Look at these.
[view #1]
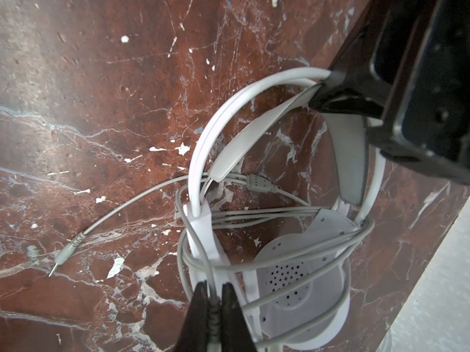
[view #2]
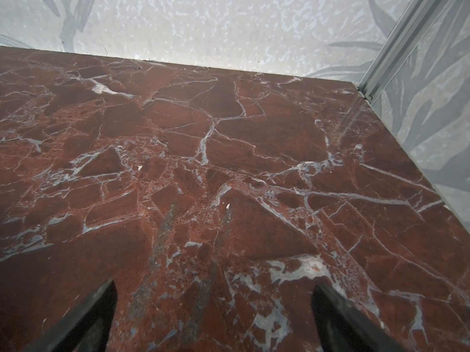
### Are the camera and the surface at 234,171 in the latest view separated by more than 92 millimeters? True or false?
True.

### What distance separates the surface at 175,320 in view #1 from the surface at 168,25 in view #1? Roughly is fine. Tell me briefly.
About 297 millimeters apart.

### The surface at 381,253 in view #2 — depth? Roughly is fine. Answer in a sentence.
I'd estimate 198 millimeters.

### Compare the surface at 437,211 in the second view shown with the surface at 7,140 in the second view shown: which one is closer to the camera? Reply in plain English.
The surface at 7,140 in the second view shown, by the look of it.

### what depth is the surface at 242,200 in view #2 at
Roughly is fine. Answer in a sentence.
I'd say 204 millimeters.

